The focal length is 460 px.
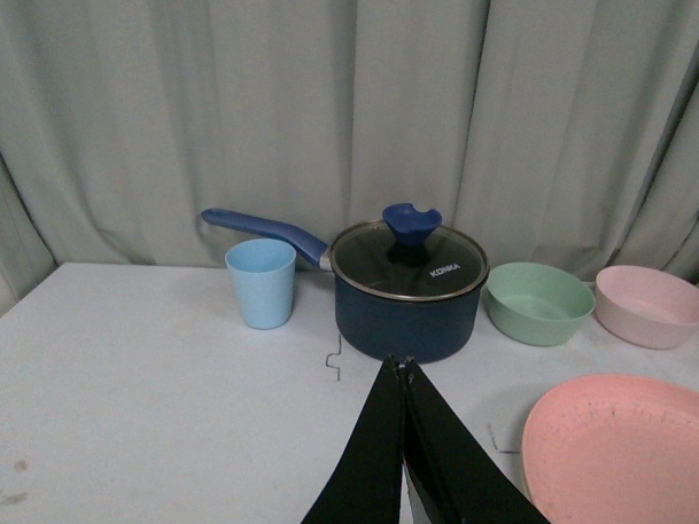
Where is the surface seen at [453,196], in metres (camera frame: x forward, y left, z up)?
(0.551, -0.125, 0.078)

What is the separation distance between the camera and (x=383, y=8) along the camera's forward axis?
426mm

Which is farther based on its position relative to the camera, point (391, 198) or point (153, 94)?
point (391, 198)

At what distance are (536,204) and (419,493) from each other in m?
0.53

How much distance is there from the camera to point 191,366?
479 mm

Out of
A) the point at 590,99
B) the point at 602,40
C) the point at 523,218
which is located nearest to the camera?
the point at 602,40

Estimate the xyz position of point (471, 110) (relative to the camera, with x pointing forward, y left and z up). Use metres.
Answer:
(0.489, -0.130, 0.162)

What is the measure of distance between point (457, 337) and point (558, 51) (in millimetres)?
301

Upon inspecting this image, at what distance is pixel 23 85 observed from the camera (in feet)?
1.57

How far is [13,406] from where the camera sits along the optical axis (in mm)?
428

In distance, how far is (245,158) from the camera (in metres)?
0.52

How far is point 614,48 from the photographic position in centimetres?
45.7

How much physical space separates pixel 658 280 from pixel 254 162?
20.49 inches

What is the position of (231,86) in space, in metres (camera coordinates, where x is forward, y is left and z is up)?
(0.477, 0.123, 0.183)

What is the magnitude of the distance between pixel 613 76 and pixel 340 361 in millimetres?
413

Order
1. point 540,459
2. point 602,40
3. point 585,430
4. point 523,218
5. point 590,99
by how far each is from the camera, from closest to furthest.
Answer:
point 540,459, point 585,430, point 602,40, point 590,99, point 523,218

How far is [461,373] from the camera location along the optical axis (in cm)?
47.8

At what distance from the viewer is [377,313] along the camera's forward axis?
0.45 meters

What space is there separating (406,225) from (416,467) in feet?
1.29

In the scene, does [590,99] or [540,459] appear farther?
[590,99]

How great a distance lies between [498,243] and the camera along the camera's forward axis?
58.3 centimetres

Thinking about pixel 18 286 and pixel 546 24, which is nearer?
pixel 546 24

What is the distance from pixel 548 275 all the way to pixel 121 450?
1.653ft
